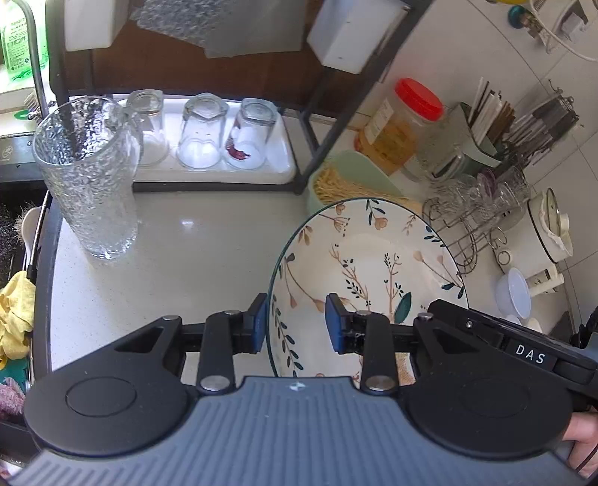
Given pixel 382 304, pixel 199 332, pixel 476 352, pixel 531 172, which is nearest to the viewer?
pixel 476 352

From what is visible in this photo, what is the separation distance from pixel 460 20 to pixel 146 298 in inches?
23.24

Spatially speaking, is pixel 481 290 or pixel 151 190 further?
pixel 481 290

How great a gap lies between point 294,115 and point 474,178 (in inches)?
13.49

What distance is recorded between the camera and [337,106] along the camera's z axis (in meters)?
0.365

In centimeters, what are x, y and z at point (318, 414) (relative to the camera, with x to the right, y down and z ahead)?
(0.4, 3.8, 5.0)

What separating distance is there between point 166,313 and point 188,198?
0.143 meters

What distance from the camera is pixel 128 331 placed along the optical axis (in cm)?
23.1

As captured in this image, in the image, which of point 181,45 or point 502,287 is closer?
point 181,45

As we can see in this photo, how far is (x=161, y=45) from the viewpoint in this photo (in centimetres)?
22.2

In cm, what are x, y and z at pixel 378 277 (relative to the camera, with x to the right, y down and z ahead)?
(6.1, 3.3, 20.7)

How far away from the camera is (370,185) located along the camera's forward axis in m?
0.401

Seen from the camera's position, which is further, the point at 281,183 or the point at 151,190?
the point at 281,183

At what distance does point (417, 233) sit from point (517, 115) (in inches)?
22.92

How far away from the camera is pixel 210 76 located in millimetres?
283

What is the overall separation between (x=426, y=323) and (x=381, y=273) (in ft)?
0.388

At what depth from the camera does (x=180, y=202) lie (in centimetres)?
31.8

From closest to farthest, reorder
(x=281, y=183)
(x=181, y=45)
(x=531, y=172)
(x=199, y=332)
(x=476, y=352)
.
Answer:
(x=476, y=352) → (x=199, y=332) → (x=181, y=45) → (x=281, y=183) → (x=531, y=172)

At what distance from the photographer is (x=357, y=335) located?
4.12 inches

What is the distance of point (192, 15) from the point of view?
6.05 inches

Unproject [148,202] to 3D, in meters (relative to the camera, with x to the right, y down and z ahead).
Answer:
(-0.180, -0.039, 0.301)

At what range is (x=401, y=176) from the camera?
521mm

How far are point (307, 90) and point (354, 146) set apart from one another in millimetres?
195
